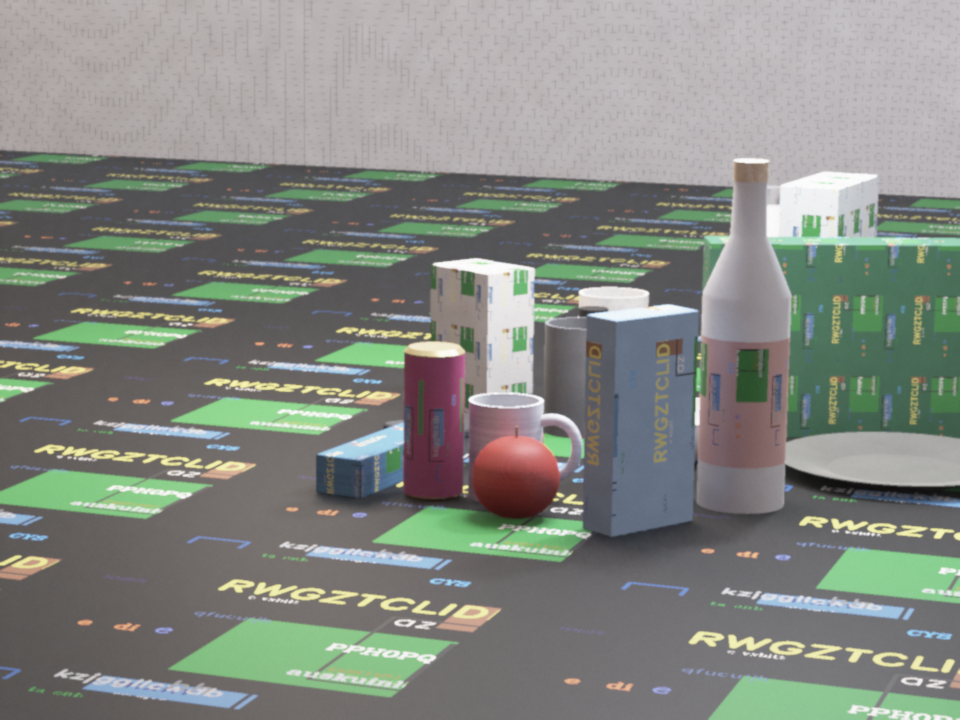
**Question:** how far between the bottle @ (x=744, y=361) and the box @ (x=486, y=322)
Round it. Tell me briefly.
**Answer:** Roughly 45 cm.

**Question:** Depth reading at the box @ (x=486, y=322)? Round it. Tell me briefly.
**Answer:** I'd say 247 cm.

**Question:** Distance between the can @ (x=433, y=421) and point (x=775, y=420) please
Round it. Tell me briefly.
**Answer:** I'd say 29 cm.

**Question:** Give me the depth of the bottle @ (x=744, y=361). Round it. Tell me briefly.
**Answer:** I'd say 208 cm.

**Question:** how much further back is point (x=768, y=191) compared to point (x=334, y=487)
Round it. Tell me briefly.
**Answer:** Point (x=768, y=191) is 37 cm farther back.

